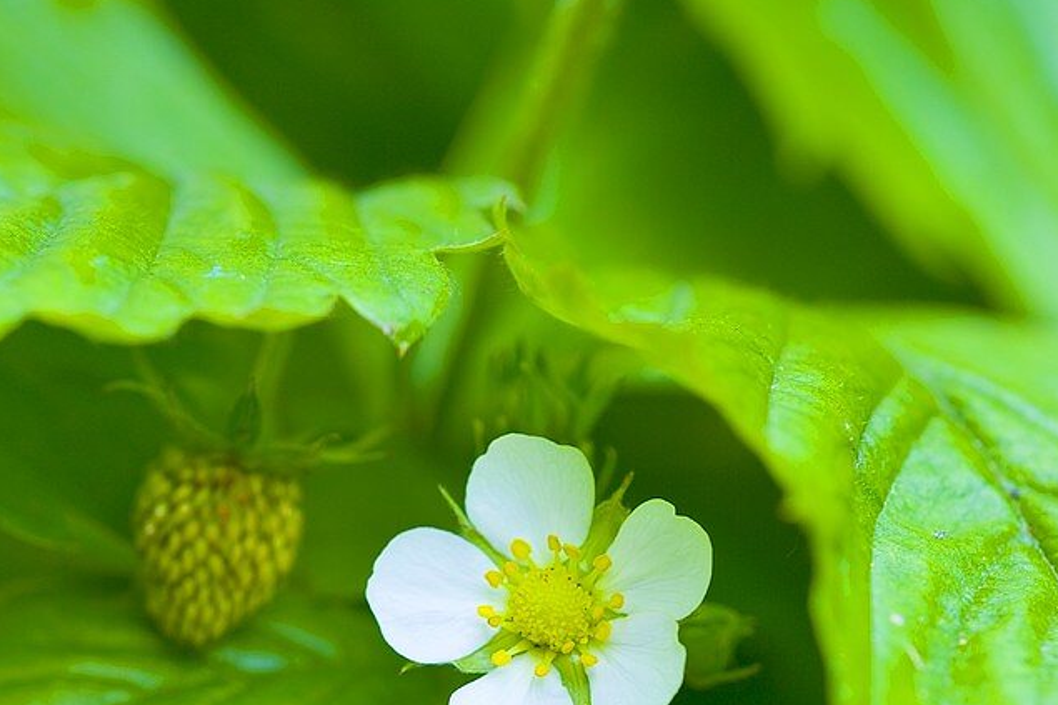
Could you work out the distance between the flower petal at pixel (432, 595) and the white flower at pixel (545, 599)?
~0.006 m
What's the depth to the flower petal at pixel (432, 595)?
~0.125 m
